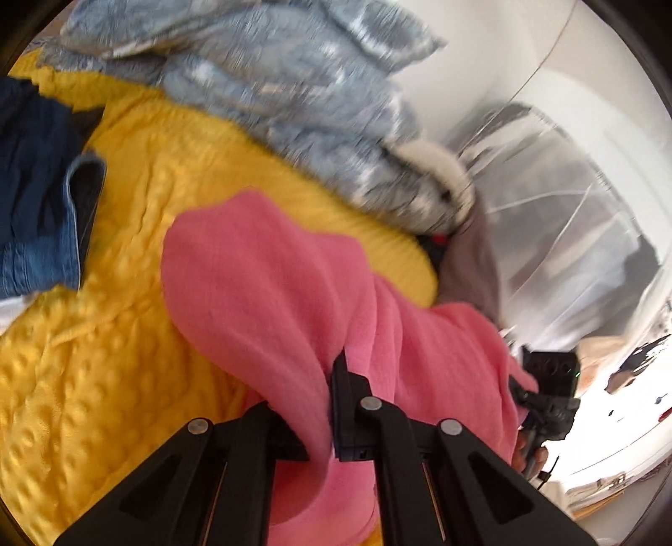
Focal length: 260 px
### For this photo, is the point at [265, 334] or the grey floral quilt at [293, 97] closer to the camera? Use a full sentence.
Of the point at [265, 334] and the grey floral quilt at [293, 97], nearest the camera position is the point at [265, 334].

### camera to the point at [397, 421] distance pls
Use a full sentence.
In this image, the depth of the point at [397, 421] is roughly 71mm.

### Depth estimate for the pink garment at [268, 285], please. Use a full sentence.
The estimated depth of the pink garment at [268, 285] from the camera is 104mm.

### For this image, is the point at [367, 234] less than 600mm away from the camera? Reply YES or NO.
YES

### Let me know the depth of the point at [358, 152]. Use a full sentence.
From the viewpoint of this photo, the point at [358, 152] is 437mm away.

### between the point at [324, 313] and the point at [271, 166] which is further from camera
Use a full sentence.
Seen from the camera, of the point at [324, 313] and the point at [271, 166] the further one is the point at [271, 166].

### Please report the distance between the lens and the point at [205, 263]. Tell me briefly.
The camera depth at the point at [205, 263] is 98mm.

